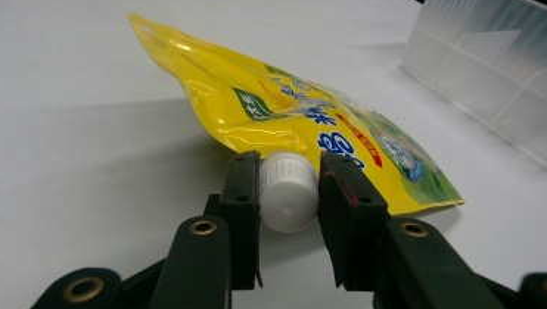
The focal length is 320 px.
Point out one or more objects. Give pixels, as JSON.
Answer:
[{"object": "yellow spout pouch", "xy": [292, 119]}]

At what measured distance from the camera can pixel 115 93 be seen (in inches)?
9.26

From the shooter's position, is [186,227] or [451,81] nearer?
[186,227]

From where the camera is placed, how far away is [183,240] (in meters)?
0.063

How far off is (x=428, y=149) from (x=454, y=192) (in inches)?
2.33

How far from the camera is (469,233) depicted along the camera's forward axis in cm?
21.8

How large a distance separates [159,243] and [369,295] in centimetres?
11.1

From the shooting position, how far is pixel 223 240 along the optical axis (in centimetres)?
6.4

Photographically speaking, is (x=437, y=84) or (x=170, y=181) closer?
(x=170, y=181)

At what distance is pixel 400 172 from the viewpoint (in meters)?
0.190

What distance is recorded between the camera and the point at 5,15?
0.277 meters

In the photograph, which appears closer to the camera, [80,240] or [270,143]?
[270,143]

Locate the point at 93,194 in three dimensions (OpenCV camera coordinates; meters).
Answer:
(-0.099, 0.022, 0.169)

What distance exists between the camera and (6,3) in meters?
0.293

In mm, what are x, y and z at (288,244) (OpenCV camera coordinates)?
(8, 50, 177)

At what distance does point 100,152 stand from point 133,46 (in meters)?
0.142

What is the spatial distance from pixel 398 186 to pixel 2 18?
354 millimetres

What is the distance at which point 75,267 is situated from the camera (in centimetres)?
14.0
